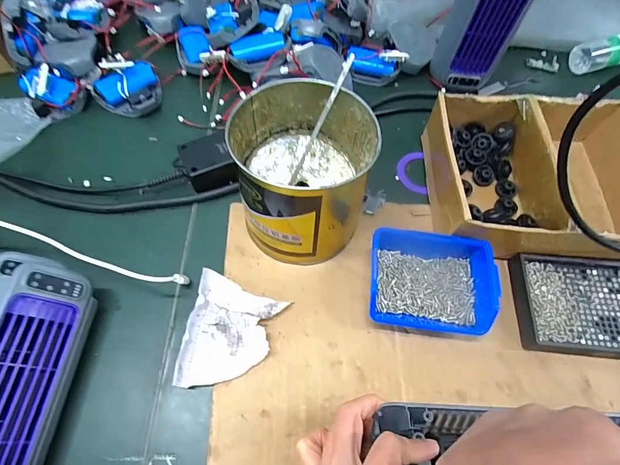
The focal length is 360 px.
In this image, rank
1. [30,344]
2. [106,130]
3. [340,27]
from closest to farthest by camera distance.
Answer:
[30,344] < [106,130] < [340,27]

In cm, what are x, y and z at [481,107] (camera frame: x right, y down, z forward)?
(19.0, -13.9, 40.1)

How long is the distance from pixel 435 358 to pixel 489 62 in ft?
1.21

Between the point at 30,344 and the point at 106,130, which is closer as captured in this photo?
the point at 30,344

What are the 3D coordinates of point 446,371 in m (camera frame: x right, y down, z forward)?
(0.122, 0.125, 0.324)

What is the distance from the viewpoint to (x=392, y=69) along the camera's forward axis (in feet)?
1.58

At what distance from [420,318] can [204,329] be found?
7.85 inches

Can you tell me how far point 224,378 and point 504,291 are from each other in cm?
28.5

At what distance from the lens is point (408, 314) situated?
1.103ft

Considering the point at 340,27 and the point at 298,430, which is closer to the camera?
the point at 298,430

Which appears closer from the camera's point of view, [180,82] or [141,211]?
[141,211]

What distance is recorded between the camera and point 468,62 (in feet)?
1.51

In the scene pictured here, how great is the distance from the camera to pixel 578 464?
100 mm

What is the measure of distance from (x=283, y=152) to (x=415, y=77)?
27.0 cm

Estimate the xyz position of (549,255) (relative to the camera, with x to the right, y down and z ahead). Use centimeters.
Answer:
(24.0, 2.3, 36.2)

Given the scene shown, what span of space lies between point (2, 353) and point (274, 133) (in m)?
0.28

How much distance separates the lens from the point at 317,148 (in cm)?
36.6

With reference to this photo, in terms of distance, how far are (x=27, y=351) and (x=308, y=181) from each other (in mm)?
268

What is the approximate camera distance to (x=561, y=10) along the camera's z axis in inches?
19.40

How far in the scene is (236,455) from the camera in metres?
0.29

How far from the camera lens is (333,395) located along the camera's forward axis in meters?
0.31

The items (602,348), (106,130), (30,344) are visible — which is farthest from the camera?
(106,130)

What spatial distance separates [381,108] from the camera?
0.47 metres
